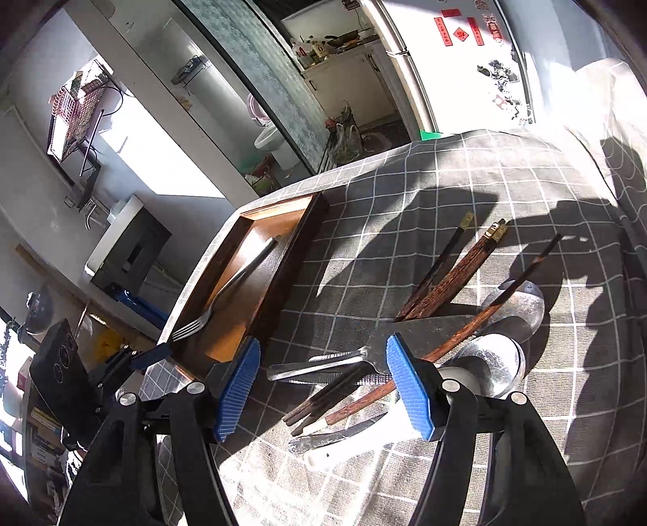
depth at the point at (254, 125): 86.0 inches
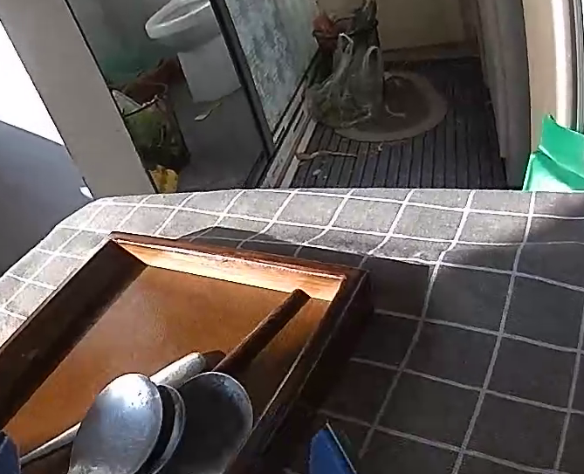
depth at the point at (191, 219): 15.1 inches
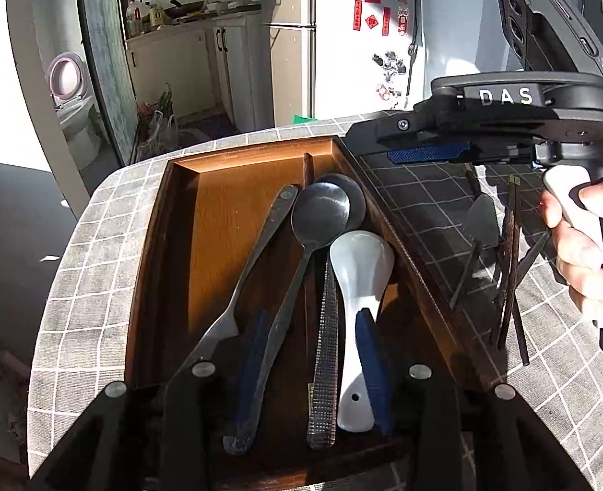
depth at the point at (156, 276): 7.0 inches
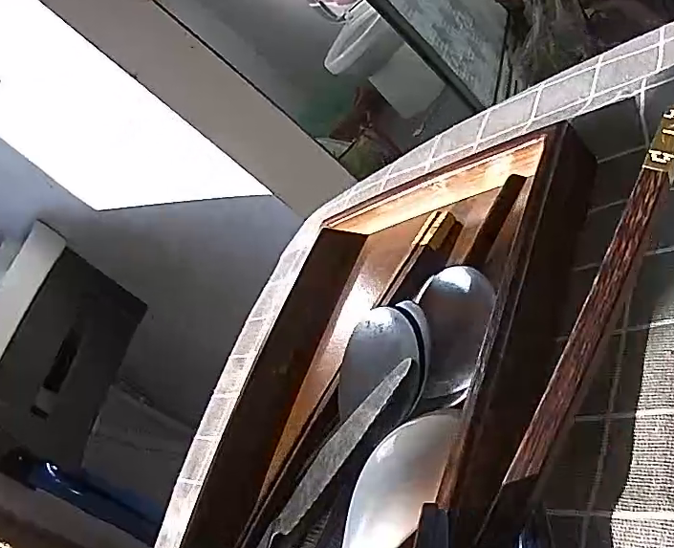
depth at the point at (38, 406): 32.9 inches
